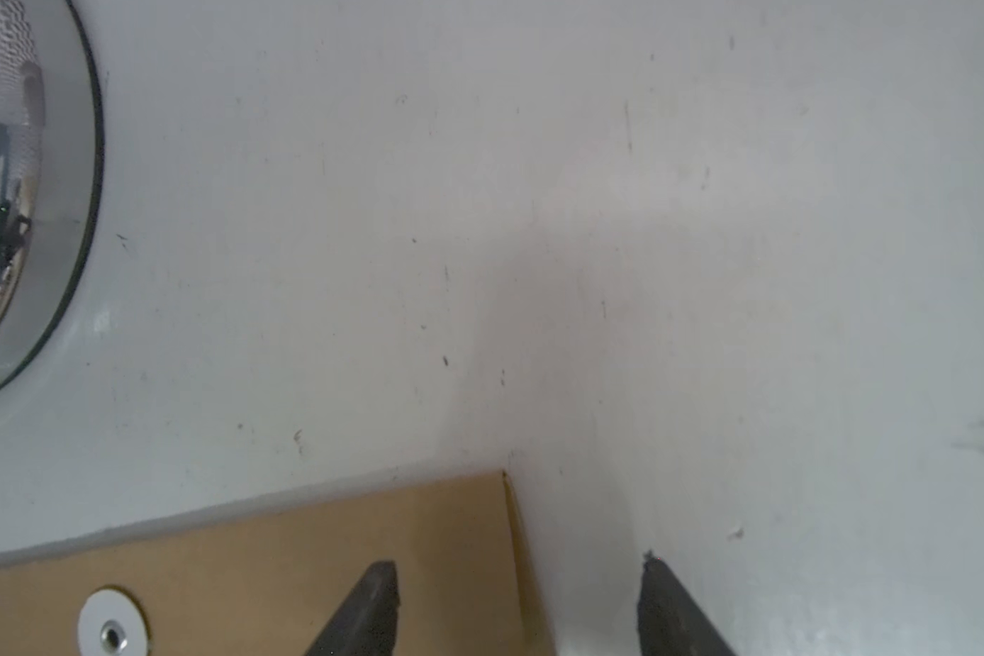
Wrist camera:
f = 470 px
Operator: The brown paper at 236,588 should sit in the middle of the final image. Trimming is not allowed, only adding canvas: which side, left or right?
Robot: Left.
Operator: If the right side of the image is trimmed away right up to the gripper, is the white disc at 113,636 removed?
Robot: No.
